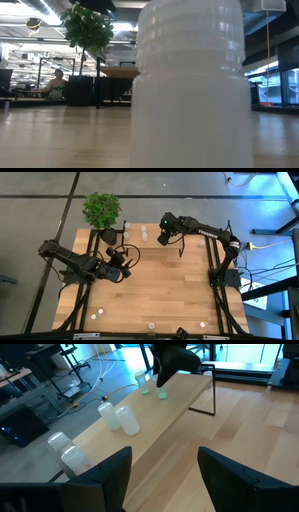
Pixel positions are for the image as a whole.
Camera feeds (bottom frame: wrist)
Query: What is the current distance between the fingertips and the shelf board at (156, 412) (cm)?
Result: 26.5 centimeters
